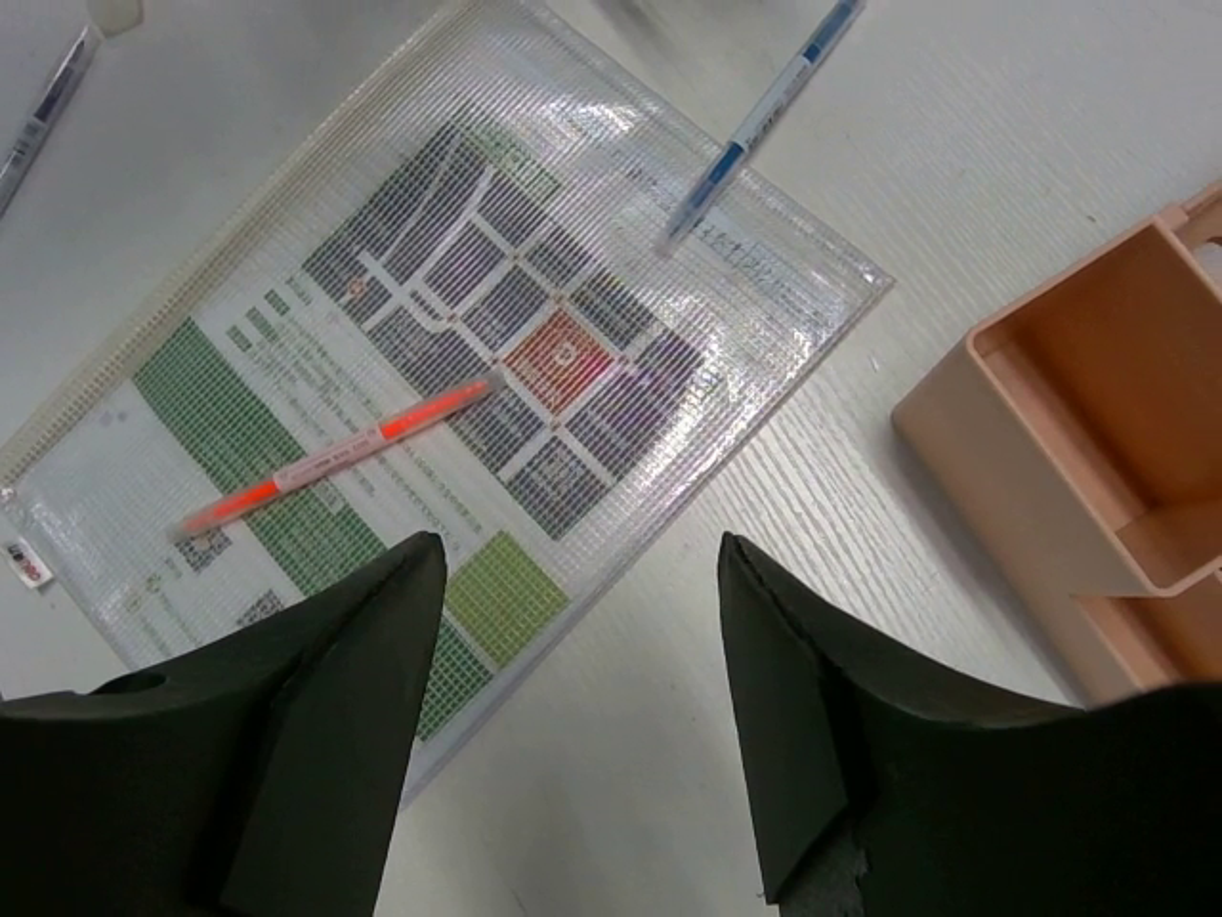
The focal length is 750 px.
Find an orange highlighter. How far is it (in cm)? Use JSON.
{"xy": [430, 411], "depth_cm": 30.4}
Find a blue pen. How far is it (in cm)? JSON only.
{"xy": [707, 186], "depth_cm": 30.8}
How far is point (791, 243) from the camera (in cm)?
30.2
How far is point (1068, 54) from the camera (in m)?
0.30
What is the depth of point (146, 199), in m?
0.35
